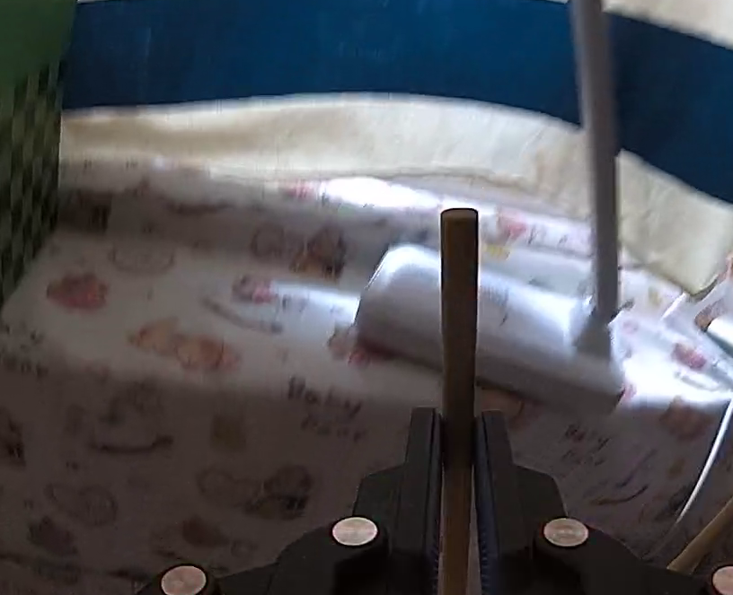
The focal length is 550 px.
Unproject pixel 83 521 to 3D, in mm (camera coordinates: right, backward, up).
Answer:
(-144, -233, -110)

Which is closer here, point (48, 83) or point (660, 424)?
point (48, 83)

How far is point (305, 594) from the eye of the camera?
0.212 ft

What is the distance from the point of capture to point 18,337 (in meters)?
0.193

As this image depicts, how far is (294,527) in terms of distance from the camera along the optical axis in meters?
0.256

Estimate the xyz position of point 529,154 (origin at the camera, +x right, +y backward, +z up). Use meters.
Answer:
(0.087, -0.281, 0.077)

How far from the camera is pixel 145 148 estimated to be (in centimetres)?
27.0

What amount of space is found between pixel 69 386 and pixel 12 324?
0.039 m

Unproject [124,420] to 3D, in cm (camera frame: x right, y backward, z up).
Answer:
(-10.0, -20.7, -5.0)

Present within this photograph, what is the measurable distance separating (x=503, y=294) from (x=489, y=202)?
0.275ft

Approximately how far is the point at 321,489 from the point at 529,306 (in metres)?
0.137

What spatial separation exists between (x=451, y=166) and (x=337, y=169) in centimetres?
6.3

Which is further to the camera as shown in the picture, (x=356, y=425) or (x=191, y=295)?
(x=191, y=295)

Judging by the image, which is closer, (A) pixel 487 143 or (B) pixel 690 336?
(A) pixel 487 143

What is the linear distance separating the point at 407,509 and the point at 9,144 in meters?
0.205

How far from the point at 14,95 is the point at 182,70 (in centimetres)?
10.1

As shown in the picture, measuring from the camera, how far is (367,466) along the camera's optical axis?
242 millimetres

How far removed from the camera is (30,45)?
7.02 inches

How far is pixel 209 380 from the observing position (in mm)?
209

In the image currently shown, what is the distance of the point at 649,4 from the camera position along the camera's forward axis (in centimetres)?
19.1

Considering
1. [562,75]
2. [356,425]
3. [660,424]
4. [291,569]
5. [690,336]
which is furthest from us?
[690,336]

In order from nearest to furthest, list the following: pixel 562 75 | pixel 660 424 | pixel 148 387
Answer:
pixel 148 387 → pixel 562 75 → pixel 660 424

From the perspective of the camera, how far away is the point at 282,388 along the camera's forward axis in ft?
0.711
